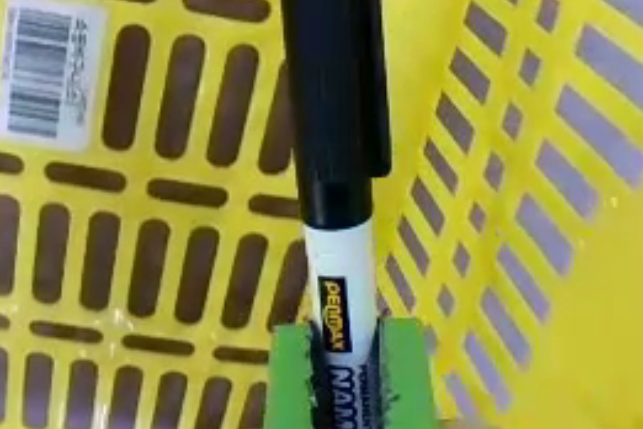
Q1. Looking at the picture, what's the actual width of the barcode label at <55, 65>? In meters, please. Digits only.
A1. 0.023

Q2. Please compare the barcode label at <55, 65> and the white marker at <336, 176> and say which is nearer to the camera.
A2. white marker

